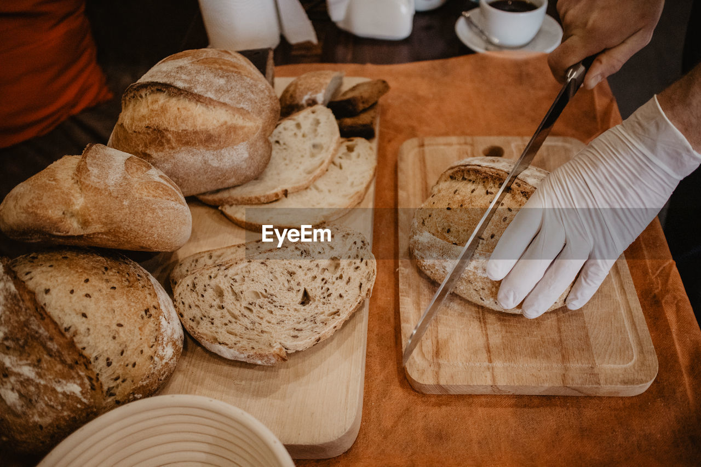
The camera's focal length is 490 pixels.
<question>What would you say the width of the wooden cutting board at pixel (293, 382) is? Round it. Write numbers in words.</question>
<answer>Nine inches</answer>
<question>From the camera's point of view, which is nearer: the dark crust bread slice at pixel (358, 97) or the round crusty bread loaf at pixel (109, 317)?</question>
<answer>The round crusty bread loaf</answer>
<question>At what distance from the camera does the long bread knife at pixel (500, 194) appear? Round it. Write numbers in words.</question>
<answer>Sixteen inches</answer>
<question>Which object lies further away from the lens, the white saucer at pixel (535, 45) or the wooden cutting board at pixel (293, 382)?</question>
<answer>The white saucer</answer>
